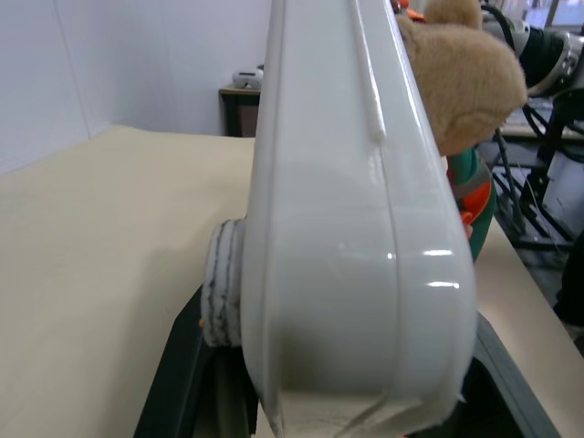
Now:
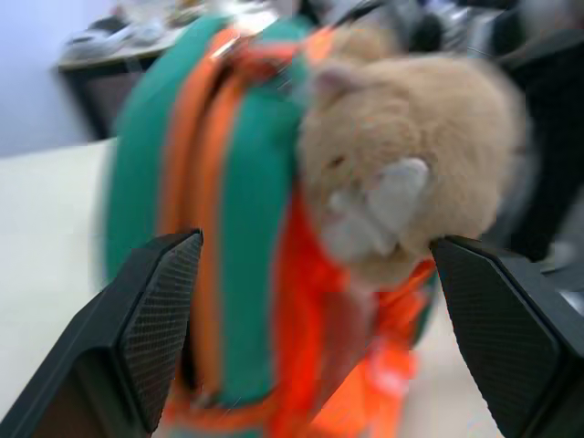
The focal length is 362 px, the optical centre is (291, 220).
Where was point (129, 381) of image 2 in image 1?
on the gripper
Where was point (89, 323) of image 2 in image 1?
on the gripper
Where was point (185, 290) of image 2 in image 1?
on the gripper
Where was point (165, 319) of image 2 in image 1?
on the gripper
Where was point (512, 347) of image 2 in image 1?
on the gripper
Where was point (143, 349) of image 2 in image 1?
on the gripper
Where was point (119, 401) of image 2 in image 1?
on the gripper
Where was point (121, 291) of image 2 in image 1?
on the gripper
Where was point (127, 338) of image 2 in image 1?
on the gripper
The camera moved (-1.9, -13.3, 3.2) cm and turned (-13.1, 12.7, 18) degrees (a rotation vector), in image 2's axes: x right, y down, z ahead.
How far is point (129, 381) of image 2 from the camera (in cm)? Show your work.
Same point in image 1: it moves with the camera, so can't triangulate
Depth ≈ 6.0 cm
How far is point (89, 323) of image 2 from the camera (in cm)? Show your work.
Same point in image 1: it moves with the camera, so can't triangulate
Depth ≈ 6.0 cm
